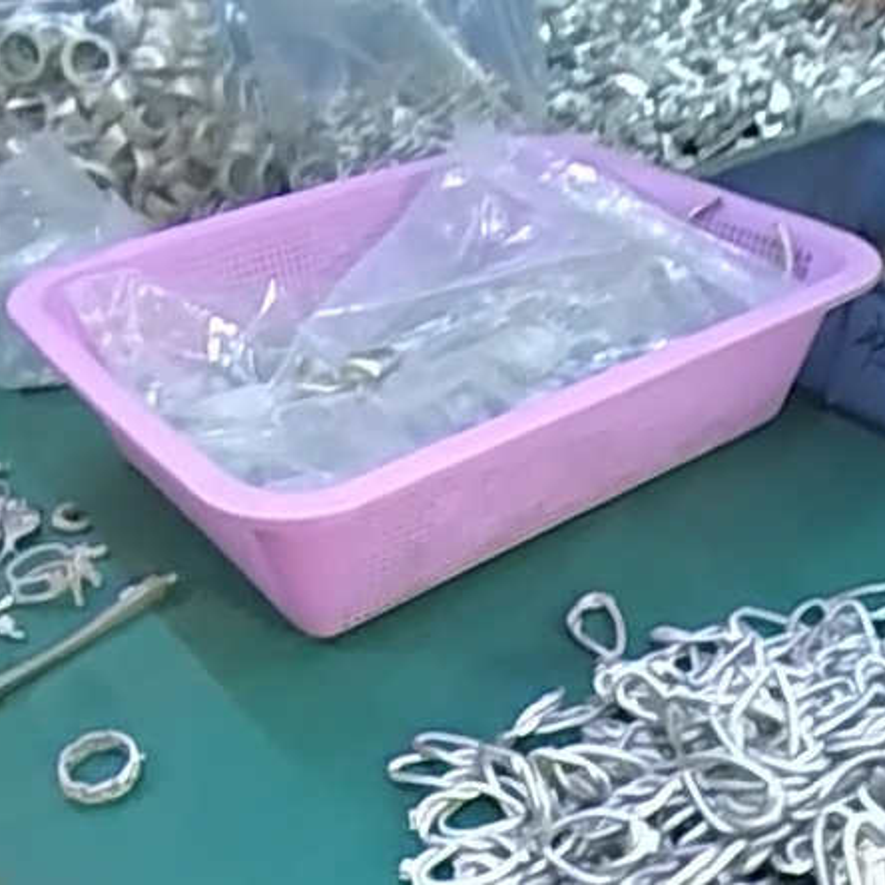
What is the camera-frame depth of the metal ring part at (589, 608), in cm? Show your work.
Edge pixels: (601, 591), (601, 661)
Physical span across the view ≈ 2.5 cm
Span in pixels = 661 − 591 = 70 px
Focal length ≈ 1210 px
Depth = focal length × physical span / span in pixels = 1210 × 2.5 / 70 = 43.2 cm
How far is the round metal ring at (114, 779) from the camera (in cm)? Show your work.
Edge pixels: (56, 767), (144, 767)
Physical span across the view ≈ 2.7 cm
Span in pixels = 144 − 56 = 88 px
Depth = focal length × physical span / span in pixels = 1210 × 2.7 / 88 = 37.1 cm
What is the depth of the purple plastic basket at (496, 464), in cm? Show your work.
Edge pixels: (221, 552), (863, 239)
Physical span across the view ≈ 29.6 cm
Span in pixels = √((863 − 221)² + (552 − 239)²) = 714 px
Depth = focal length × physical span / span in pixels = 1210 × 29.6 / 714 = 50.2 cm
